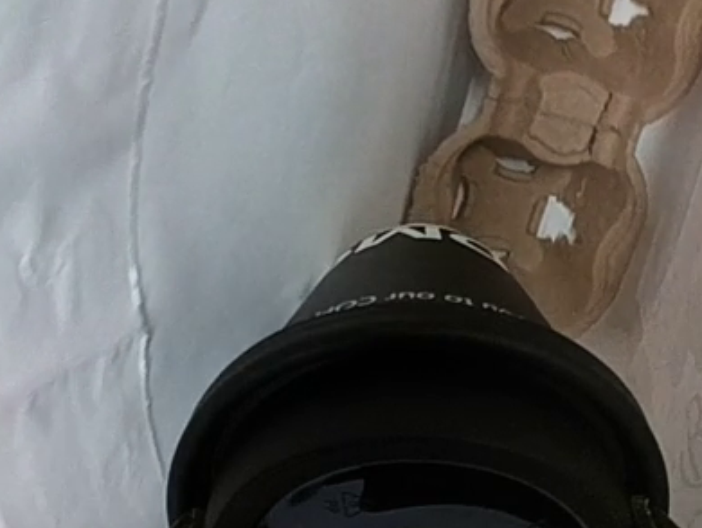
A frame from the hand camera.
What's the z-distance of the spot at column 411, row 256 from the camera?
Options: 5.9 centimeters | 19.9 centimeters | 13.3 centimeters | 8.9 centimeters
13.3 centimeters
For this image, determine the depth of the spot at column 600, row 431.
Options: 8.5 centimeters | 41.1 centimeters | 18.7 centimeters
8.5 centimeters
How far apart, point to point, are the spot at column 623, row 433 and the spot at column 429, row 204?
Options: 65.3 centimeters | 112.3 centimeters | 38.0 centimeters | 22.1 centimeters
22.1 centimeters
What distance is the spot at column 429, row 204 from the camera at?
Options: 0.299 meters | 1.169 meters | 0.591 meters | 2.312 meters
0.299 meters
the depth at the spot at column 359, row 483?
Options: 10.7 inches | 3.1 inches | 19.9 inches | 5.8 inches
3.1 inches
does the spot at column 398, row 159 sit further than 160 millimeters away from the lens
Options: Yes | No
Yes
